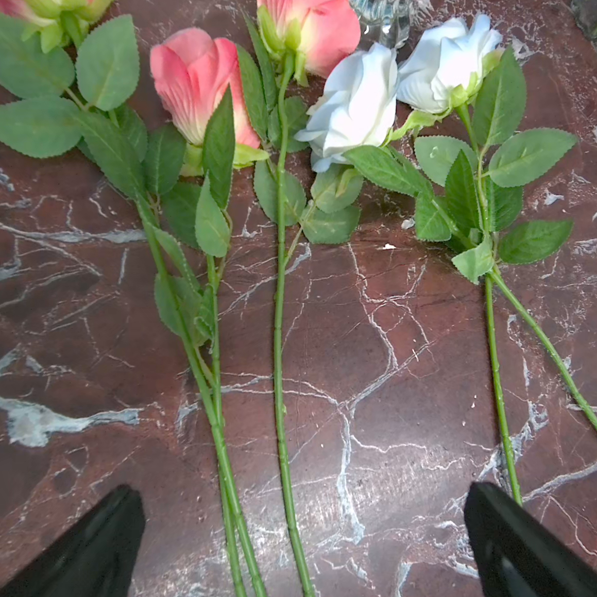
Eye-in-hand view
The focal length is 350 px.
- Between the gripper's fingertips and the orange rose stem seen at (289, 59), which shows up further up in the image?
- The orange rose stem seen at (289, 59)
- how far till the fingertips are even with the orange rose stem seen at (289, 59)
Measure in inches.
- ~9.0 in
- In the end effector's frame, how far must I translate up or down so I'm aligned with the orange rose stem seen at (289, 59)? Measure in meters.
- Up: 0.120 m
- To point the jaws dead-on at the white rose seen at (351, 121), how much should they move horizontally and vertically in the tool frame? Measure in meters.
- Right: 0.029 m / up: 0.084 m
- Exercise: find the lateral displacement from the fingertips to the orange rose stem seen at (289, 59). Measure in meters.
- Left: 0.010 m
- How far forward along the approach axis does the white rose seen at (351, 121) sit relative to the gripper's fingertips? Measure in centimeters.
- ~17.1 cm
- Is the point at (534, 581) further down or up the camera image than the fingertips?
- Down
